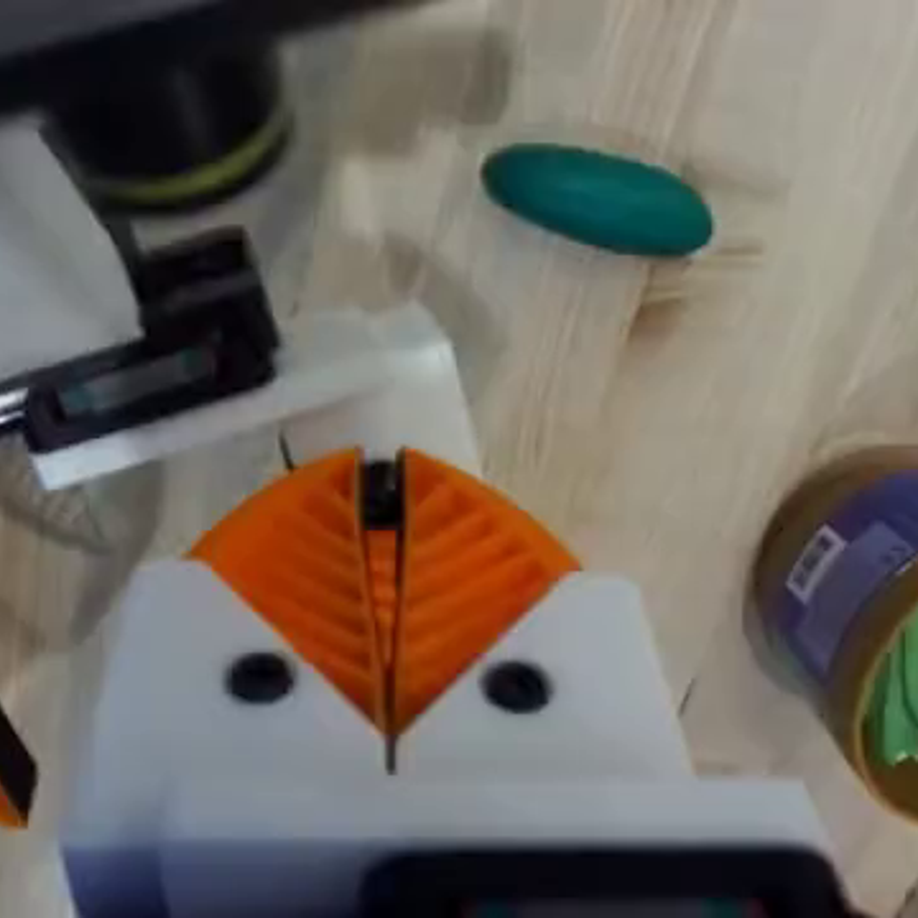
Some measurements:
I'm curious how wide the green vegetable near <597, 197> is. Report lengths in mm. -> 32 mm or so.
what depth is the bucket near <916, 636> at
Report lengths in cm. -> The bucket near <916, 636> sits about 35.9 cm away.
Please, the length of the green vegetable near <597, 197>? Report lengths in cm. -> 9.1 cm.
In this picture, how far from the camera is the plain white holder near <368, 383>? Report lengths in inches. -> It's about 7.5 in away.
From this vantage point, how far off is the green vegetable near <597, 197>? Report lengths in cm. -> Around 33.7 cm.
